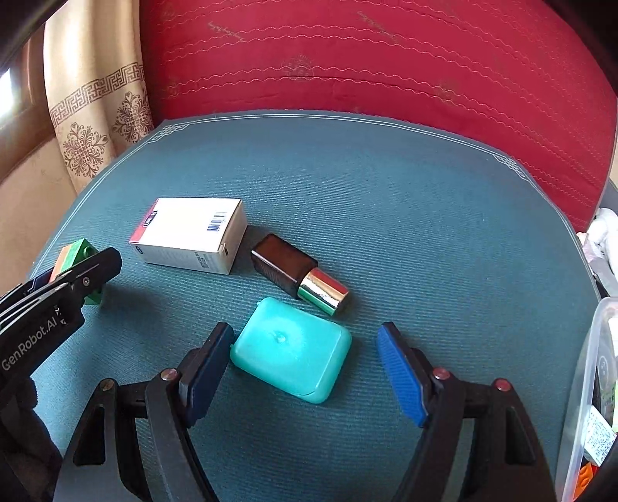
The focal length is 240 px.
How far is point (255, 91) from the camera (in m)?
0.394
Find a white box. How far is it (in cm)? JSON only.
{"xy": [191, 233], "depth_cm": 12.7}
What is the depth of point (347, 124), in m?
0.310
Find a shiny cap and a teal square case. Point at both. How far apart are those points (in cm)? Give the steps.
Shiny cap: pixel (324, 290), depth ~ 11.5 cm
Teal square case: pixel (292, 350), depth ~ 9.6 cm
Difference in the image plane ~ 2.8 cm
Depth difference = 11.5 - 9.6 = 1.9 cm
Distance = sqrt(difference in the image plane**2 + depth difference**2) = sqrt(2.8**2 + 1.9**2) = 3.4 cm
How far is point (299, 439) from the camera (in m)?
0.083
